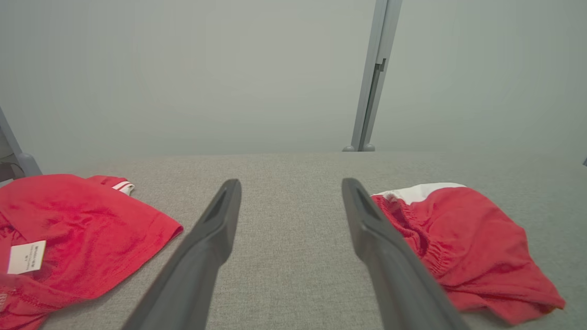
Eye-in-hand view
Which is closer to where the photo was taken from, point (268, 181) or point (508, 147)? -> Point (268, 181).
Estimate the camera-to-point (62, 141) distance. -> 69.1 centimeters.
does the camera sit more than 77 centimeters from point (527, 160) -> Nope.
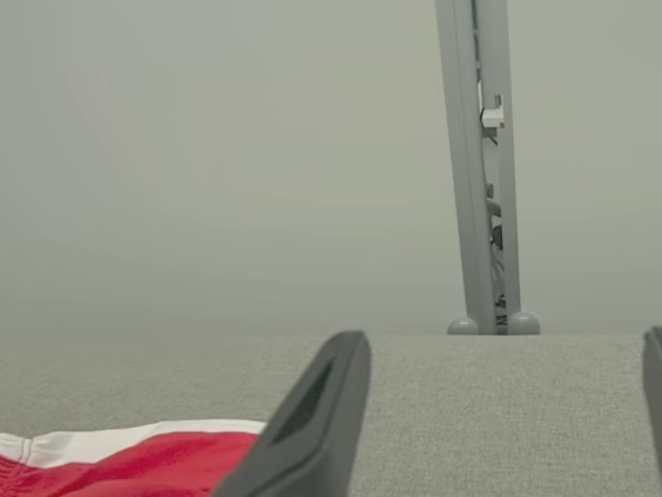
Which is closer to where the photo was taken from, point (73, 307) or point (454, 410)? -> Point (454, 410).
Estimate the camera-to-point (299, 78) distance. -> 78.1 centimeters.
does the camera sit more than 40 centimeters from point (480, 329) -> Yep.
